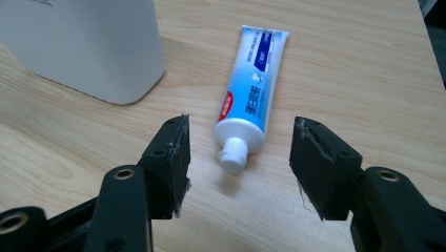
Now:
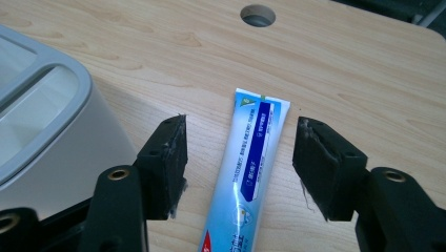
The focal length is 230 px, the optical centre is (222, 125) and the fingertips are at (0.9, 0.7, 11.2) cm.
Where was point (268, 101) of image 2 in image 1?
[270, 32]
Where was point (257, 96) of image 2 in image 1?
[260, 29]
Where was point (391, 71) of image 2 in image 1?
[373, 16]
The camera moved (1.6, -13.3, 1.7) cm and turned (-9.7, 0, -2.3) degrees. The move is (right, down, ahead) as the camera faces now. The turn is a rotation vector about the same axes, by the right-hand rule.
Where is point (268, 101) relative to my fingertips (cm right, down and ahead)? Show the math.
In image 1: (270, 32)
Lens distortion: small
Corrected for the turn = (270, 32) rotated by (9.7, 0, 2.3) degrees = (279, -15)
Disparity in y = -15 − 101 = -116 px
Pixels from centre = -15 − 125 = -140 px
Depth = (focal length × move down − pixels from centre × move ahead) / disparity = (230 × (-13.3) − (-140) × 1.7) / (-116) = (-3059 − (-238)) / (-116) = -2821 / (-116) = 24.3 cm
Right of the camera = (x − centre x) × depth / focal length = (268 − 222) × 24.3 / 230 = 4.9 cm
Down from the camera = (y − centre y) × depth / focal length = (101 − 125) × 24.3 / 230 = -2.5 cm
From the fingertips = (right, down, depth) − fingertips = (4.9, -2.5, 24.3) − (0.9, 0.7, 11.2) = (4.0, -3.2, 13.1) cm
Between the fingers? no
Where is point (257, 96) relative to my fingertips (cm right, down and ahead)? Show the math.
In image 1: (260, 29)
Lens distortion: small
Corrected for the turn = (260, 29) rotated by (9.7, 0, 2.3) degrees = (268, -19)
Disparity in y = -19 − 96 = -115 px
Pixels from centre = -19 − 125 = -144 px
Depth = (focal length × move down − pixels from centre × move ahead) / disparity = (230 × (-13.3) − (-144) × 1.7) / (-115) = (-3059 − (-244.8)) / (-115) = -2814.2 / (-115) = 24.5 cm
Right of the camera = (x − centre x) × depth / focal length = (257 − 222) × 24.5 / 230 = 3.7 cm
Down from the camera = (y − centre y) × depth / focal length = (96 − 125) × 24.5 / 230 = -3.1 cm
From the fingertips = (right, down, depth) − fingertips = (3.7, -3.1, 24.5) − (0.9, 0.7, 11.2) = (2.8, -3.8, 13.3) cm
Between the fingers? no
